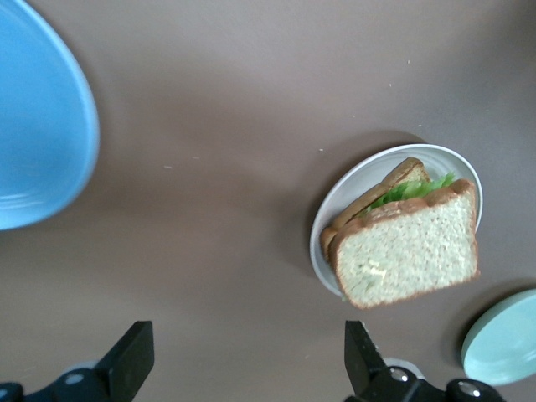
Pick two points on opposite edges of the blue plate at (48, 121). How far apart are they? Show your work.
Physical size: about 14.8 cm
Opposite edges: (49, 26), (49, 216)
Size in pixels = 216 - 26 = 190 px
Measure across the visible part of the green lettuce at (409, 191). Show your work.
Physical size: about 7.9 cm
Opposite edges: (375, 201), (454, 178)
Size in pixels = sqrt((454 - 375)^2 + (201 - 178)^2) = 82 px
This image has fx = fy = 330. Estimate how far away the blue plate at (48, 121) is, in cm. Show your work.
Depth = focal length * physical size / size in pixels = 330 * 14.8 / 190 = 25.7 cm
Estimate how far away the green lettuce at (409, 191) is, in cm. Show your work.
Depth = focal length * physical size / size in pixels = 330 * 7.9 / 82 = 31.8 cm
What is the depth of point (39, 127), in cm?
25.8
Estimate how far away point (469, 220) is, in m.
0.303
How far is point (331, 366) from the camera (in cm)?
48.4
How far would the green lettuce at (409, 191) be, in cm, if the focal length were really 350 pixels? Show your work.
Depth = focal length * physical size / size in pixels = 350 * 7.9 / 82 = 33.7 cm
